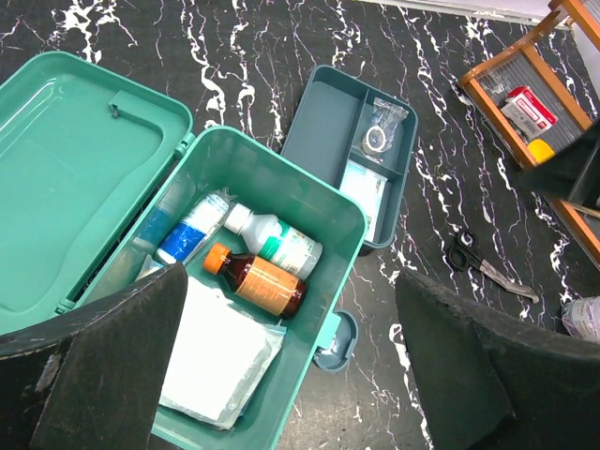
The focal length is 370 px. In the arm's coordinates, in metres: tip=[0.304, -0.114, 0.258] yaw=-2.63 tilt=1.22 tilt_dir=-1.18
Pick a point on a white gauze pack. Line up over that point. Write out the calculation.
White gauze pack: at (220, 356)
Spot straight below the gripper: (228, 315)
Offset right in the image ~ -0.005 m
Offset up in the image ~ -0.033 m
Image right, in the arm's axes = (cos(yaw), sin(yaw)) = (cos(-2.63), sin(-2.63)) = (-0.872, -0.490)
Image up, in the arm's axes = (-sin(yaw), cos(yaw)) = (0.490, -0.872)
Move = offset right * image right + offset up * image up = -0.005 * (-0.872, -0.490) + (-0.033) * (0.490, -0.872) = (-0.012, 0.031) m
Target = tip + move = (0.304, -0.114) + (-0.012, 0.031) = (0.292, -0.083) m
Distance to move = sqrt((-0.012)**2 + 0.031**2) = 0.033 m
Lined up before moving (within 0.02 m)? 0.033 >= 0.02, so no
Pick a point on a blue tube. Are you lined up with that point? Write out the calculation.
Blue tube: at (188, 239)
Spot straight below the gripper: (228, 315)
Offset right in the image ~ -0.037 m
Offset up in the image ~ 0.073 m
Image right, in the arm's axes = (cos(yaw), sin(yaw)) = (cos(-2.63), sin(-2.63)) = (-0.872, -0.490)
Image up, in the arm's axes = (-sin(yaw), cos(yaw)) = (0.490, -0.872)
Move = offset right * image right + offset up * image up = -0.037 * (-0.872, -0.490) + 0.073 * (0.490, -0.872) = (0.068, -0.046) m
Target = tip + move = (0.304, -0.114) + (0.068, -0.046) = (0.372, -0.160) m
Distance to move = sqrt(0.068**2 + (-0.046)**2) = 0.082 m
Lined up (within 0.02 m)? 0.082 >= 0.02, so no
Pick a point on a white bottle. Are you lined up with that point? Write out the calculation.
White bottle: at (277, 239)
Spot straight below the gripper: (228, 315)
Offset right in the image ~ 0.046 m
Offset up in the image ~ 0.076 m
Image right, in the arm's axes = (cos(yaw), sin(yaw)) = (cos(-2.63), sin(-2.63)) = (-0.872, -0.490)
Image up, in the arm's axes = (-sin(yaw), cos(yaw)) = (0.490, -0.872)
Move = offset right * image right + offset up * image up = 0.046 * (-0.872, -0.490) + 0.076 * (0.490, -0.872) = (-0.003, -0.089) m
Target = tip + move = (0.304, -0.114) + (-0.003, -0.089) = (0.301, -0.203) m
Distance to move = sqrt((-0.003)**2 + (-0.089)**2) = 0.089 m
Lined up (within 0.02 m)? 0.089 >= 0.02, so no
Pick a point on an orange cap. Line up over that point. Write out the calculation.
Orange cap: at (217, 258)
Spot straight below the gripper: (228, 315)
Offset right in the image ~ -0.010 m
Offset up in the image ~ 0.056 m
Image right, in the arm's axes = (cos(yaw), sin(yaw)) = (cos(-2.63), sin(-2.63)) = (-0.872, -0.490)
Image up, in the arm's axes = (-sin(yaw), cos(yaw)) = (0.490, -0.872)
Move = offset right * image right + offset up * image up = -0.010 * (-0.872, -0.490) + 0.056 * (0.490, -0.872) = (0.036, -0.044) m
Target = tip + move = (0.304, -0.114) + (0.036, -0.044) = (0.340, -0.158) m
Distance to move = sqrt(0.036**2 + (-0.044)**2) = 0.057 m
Lined up before moving (within 0.02 m)? 0.057 >= 0.02, so no
